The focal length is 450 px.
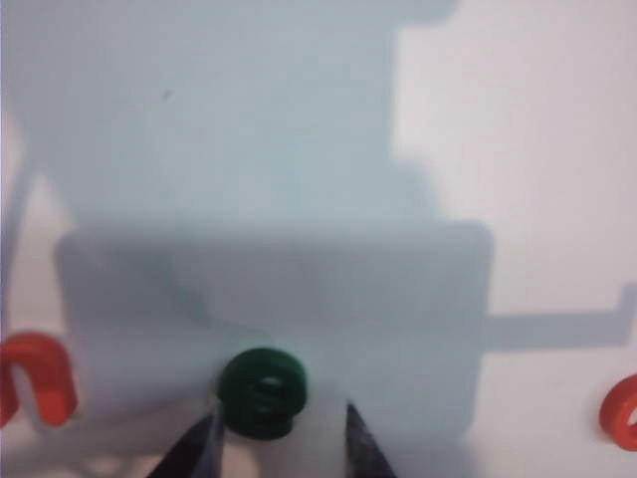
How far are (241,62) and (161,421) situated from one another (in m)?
0.093

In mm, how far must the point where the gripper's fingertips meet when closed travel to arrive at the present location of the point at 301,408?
21

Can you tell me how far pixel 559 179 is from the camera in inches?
4.24

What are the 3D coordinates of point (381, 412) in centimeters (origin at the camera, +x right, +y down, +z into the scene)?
(1.6, 4.8, 12.5)

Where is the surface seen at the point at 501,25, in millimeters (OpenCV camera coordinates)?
(37, -44, 95)

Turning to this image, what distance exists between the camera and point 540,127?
0.103 meters

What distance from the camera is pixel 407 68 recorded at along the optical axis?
3.80 inches

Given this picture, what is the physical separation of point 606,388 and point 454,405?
1.74 inches

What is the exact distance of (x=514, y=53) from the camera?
3.83 inches

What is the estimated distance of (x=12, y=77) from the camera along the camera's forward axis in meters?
0.090

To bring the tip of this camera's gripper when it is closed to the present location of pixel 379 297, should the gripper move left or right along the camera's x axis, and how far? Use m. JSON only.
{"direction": "right", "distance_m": 0.023}

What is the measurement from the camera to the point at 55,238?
102 millimetres

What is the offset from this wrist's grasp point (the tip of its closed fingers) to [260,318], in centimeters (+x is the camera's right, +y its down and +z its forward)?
(-0.7, -1.7, 1.7)

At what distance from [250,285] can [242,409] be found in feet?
0.105

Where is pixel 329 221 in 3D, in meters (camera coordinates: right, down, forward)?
(0.001, -0.004, 0.106)

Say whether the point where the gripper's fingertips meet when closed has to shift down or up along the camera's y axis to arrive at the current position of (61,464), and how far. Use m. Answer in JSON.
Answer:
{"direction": "down", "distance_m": 0.024}

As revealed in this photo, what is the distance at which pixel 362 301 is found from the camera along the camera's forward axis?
114 millimetres

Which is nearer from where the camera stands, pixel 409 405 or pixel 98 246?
pixel 98 246

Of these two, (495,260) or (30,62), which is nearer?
(30,62)

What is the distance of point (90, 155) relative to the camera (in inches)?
3.81

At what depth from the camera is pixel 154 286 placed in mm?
108

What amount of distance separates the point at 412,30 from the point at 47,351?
110mm

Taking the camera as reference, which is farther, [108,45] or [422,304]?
[422,304]

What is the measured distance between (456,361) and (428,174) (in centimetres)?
5.2

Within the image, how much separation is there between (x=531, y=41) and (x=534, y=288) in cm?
5.9
